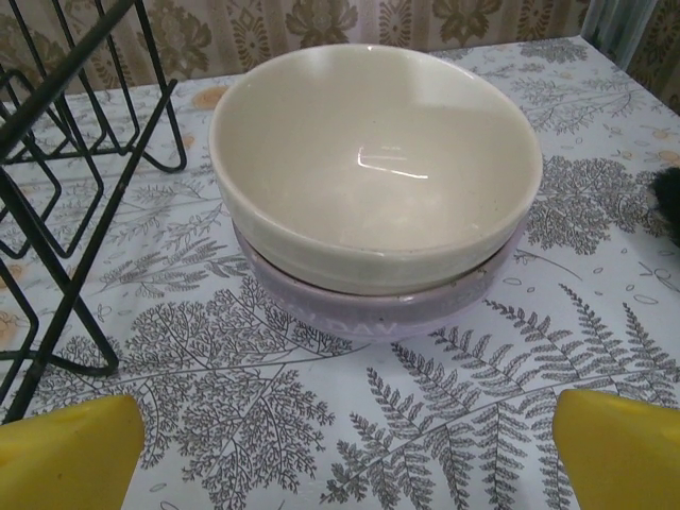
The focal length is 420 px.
depth of the lilac bowl located at (x=392, y=308)
A) 63.6 cm
B) 37.4 cm
C) 12.9 cm
D) 22.0 cm

C)

I want to know how far the cream bowl located at (x=373, y=159) is from the camera.
A) 19.1 cm
B) 28.9 cm

A)

Compute the depth of point (x=370, y=240) in camera coordinates.
A) 33.5 cm
B) 18.7 cm

B)

What's the camera's distance to point (x=305, y=336)?
A) 4.8 cm
B) 9.6 cm
C) 2.4 cm
D) 19.4 cm

D)

From the viewpoint of this shot, is point (x=81, y=113) under 23 cm away?
A) No
B) Yes

A)

From where this photo was taken, how far away is point (x=491, y=75)?
A) 34.9 cm
B) 23.2 cm
C) 15.4 cm
D) 52.6 cm

A)

